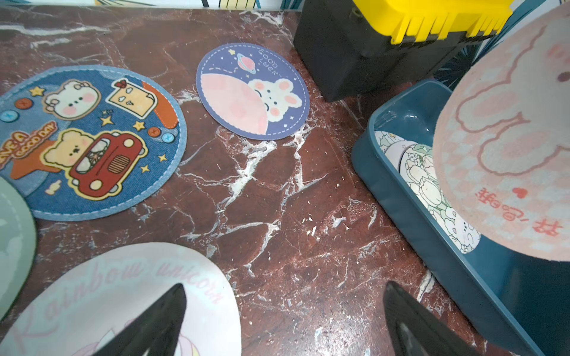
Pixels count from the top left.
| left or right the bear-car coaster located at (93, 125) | Left. |
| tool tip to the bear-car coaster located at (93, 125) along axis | 0.161 meters. |
